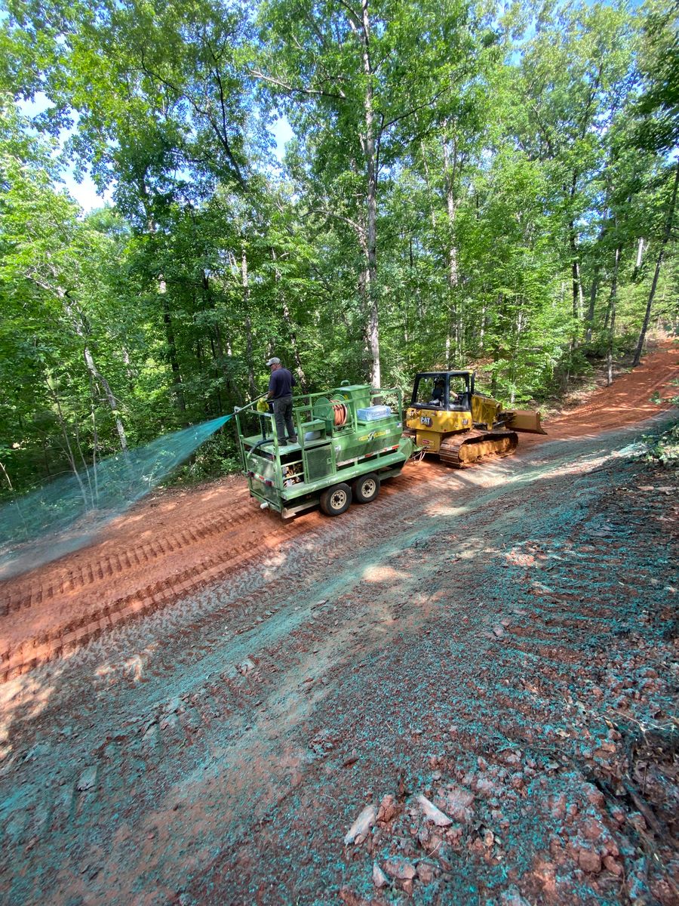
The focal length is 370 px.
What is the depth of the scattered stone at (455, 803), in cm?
212.7
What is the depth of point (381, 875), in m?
1.896
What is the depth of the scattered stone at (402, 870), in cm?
190.3
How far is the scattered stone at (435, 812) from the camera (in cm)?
209.6
